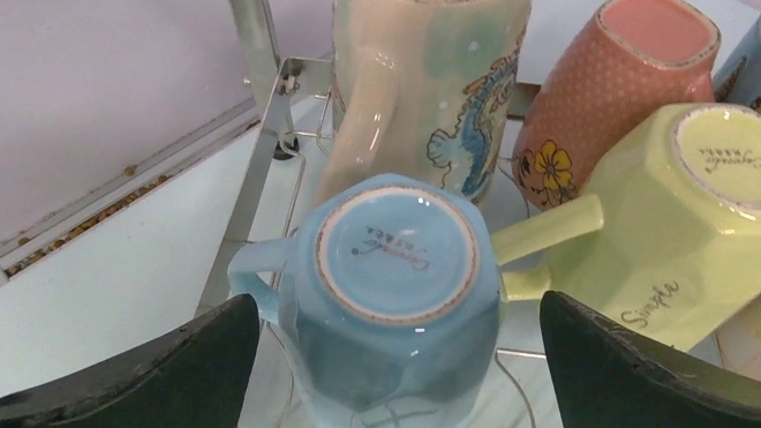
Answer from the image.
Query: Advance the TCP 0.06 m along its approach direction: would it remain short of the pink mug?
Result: yes
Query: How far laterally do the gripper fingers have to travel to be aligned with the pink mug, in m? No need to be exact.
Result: right: 0.10
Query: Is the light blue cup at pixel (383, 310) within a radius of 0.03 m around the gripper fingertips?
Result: yes
